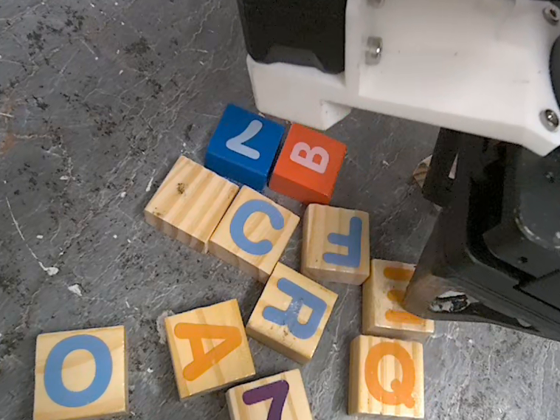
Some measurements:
What does the wooden block near x=188, y=206 measure across, in millimeters? Digits only.
29

depth of the wooden block near x=188, y=206
Answer in millimeters. Digits only.
212

